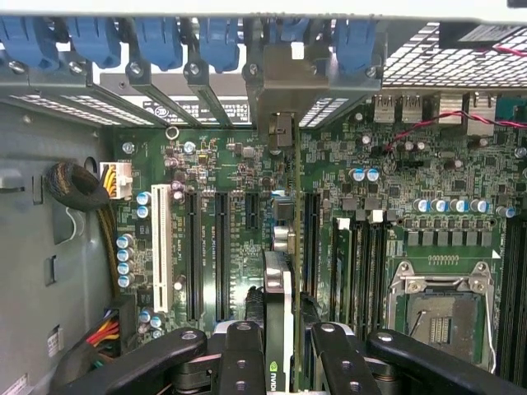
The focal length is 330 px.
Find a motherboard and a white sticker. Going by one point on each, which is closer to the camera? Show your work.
Motherboard: pixel (403, 226), depth ≈ 22.7 cm
White sticker: pixel (483, 33), depth ≈ 8.4 cm
Depths: 8.4 < 22.7
Answer: white sticker
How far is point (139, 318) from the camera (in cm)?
22.5
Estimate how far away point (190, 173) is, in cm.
22.2
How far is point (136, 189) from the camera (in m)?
0.222
